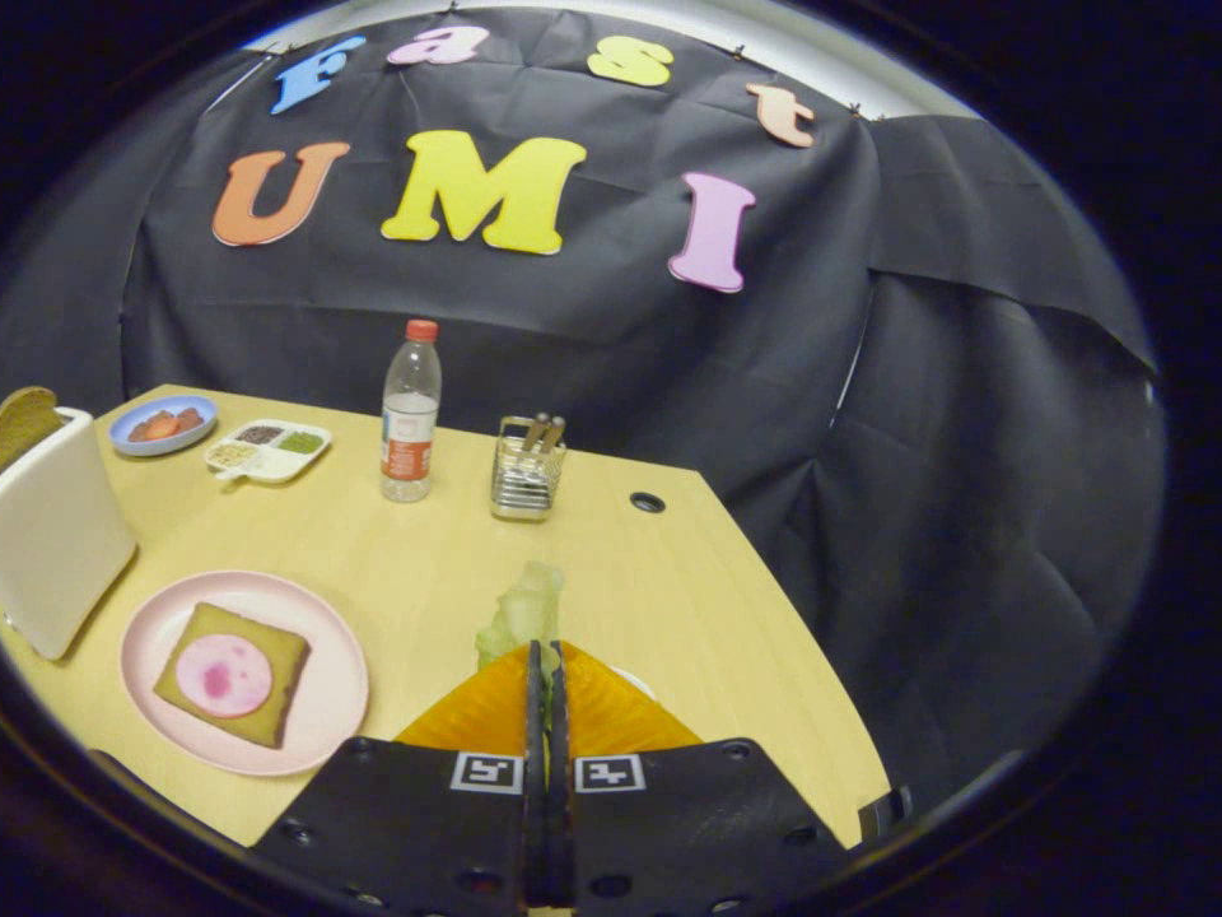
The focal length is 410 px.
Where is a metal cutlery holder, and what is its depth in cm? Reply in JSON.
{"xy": [527, 469], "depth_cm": 47.1}
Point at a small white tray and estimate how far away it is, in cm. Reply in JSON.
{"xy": [278, 466], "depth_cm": 43.8}
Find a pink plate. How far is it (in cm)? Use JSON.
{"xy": [261, 596], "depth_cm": 25.3}
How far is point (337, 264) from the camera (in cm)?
61.8
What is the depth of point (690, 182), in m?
0.610
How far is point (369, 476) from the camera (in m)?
0.506
